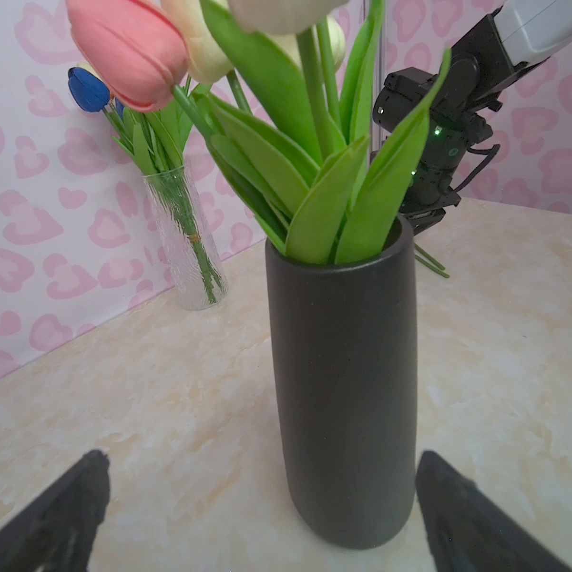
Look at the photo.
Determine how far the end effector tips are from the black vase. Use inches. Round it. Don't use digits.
three inches
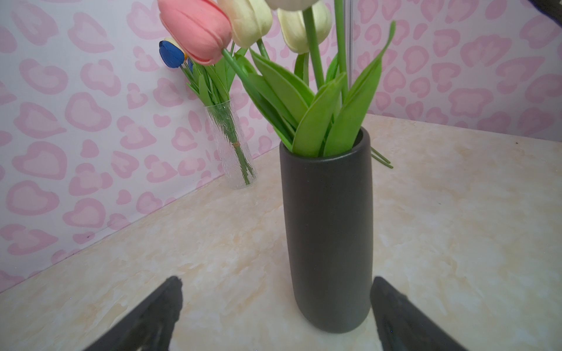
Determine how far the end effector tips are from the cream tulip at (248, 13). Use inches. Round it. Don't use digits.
six inches
